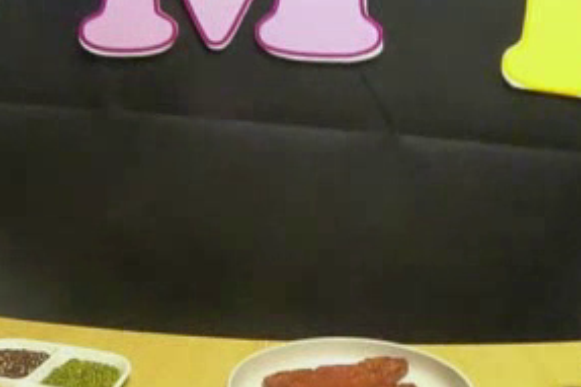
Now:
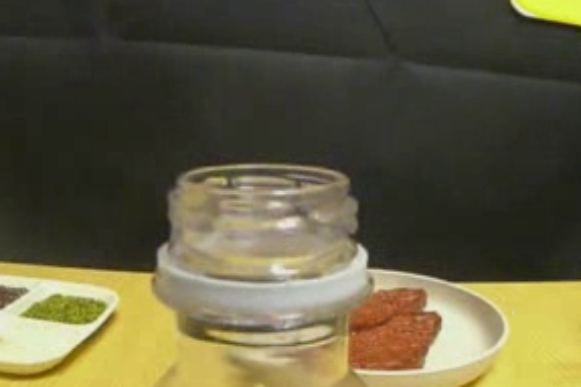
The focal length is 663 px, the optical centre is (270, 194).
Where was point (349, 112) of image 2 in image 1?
[344, 181]
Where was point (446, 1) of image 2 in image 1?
[439, 72]
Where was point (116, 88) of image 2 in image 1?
[125, 156]
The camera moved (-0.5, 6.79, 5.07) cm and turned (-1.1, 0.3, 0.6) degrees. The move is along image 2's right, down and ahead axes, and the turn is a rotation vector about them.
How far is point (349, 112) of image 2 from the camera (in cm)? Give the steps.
Same point in image 1: (344, 181)
Lens distortion: too large to triangulate
Depth by eye ≈ 70.4 cm
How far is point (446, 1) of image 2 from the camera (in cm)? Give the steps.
Same point in image 1: (439, 72)
Lens distortion: too large to triangulate
Depth by eye ≈ 68.8 cm
